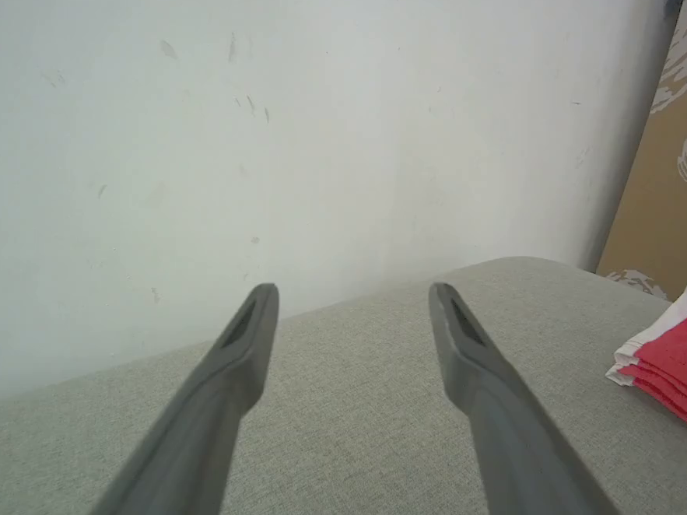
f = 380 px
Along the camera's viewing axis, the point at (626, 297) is 0.458 meters out.
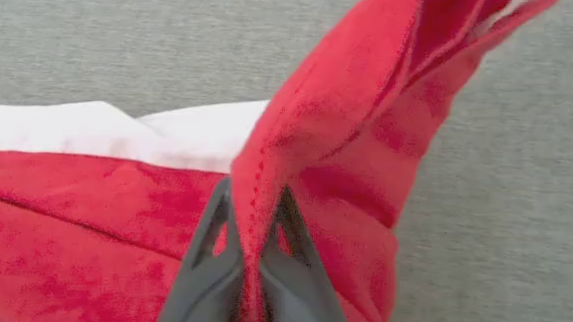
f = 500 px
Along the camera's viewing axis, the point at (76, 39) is 0.240 meters out.
